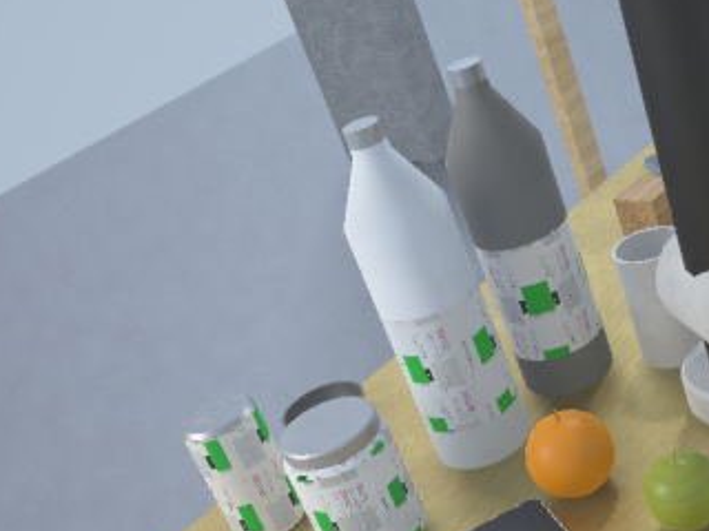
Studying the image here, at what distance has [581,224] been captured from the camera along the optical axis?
1427 millimetres

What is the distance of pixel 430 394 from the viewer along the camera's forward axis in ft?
3.385

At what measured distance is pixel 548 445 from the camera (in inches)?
36.76

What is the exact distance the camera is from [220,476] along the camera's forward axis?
1.045 m

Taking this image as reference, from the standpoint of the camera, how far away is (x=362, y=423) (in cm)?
95.5

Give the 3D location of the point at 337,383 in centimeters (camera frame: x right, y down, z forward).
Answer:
(-1.6, 11.8, 122.7)

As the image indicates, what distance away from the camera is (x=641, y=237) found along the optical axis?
3.580ft

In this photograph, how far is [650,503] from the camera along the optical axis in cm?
86.0

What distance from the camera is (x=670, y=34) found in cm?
84.4

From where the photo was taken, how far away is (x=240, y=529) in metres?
1.071
